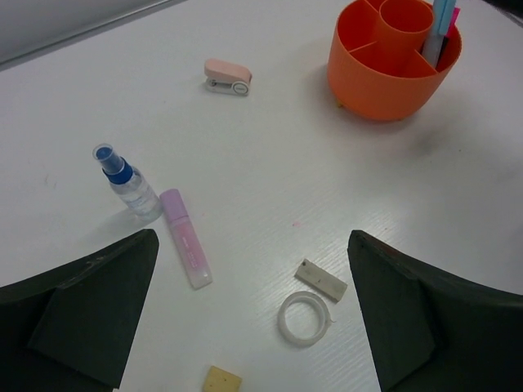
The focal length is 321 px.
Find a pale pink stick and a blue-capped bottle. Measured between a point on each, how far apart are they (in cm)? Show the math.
Pale pink stick: at (186, 249), depth ~ 35.2 cm
Blue-capped bottle: at (129, 185), depth ~ 29.9 cm
Gap across the image ~ 8.0 cm
Depth gap = 35.2 - 29.9 = 5.3 cm
Distance = sqrt(gap across the image**2 + depth gap**2) = sqrt(8.0**2 + 5.3**2) = 9.6 cm
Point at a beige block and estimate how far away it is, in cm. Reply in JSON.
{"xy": [321, 280], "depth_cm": 34.1}
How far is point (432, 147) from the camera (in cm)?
42.1
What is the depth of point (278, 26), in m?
0.514
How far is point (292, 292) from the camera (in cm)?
34.2
